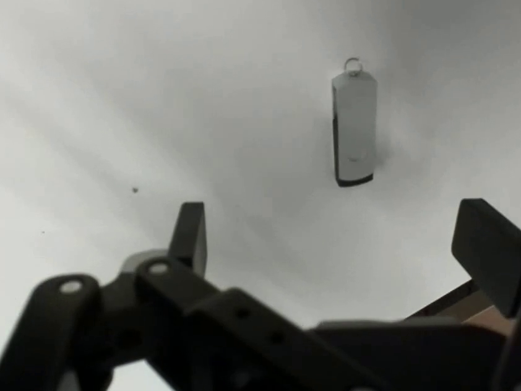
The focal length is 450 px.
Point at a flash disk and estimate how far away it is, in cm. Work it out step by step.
Location: (354, 128)
Edge pixels: (332, 122), (375, 122)
Apparent size = 375 - 332 = 43 px
Actual size: about 2.1 cm
Depth = focal length * actual size / apparent size = 450 * 2.1 / 43 = 22.0 cm
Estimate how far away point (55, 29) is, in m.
0.177
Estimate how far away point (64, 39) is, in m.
0.180
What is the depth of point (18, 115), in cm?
19.5
